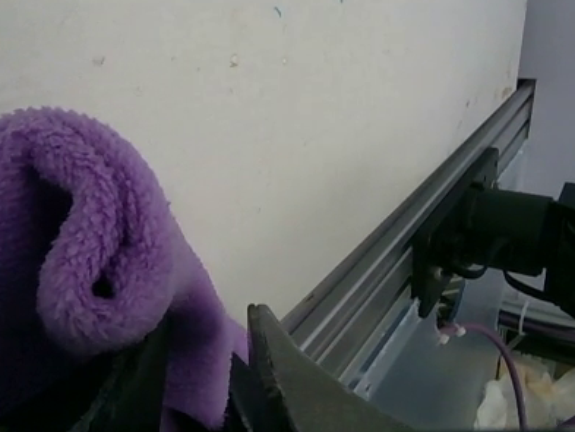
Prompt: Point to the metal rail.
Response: column 406, row 258

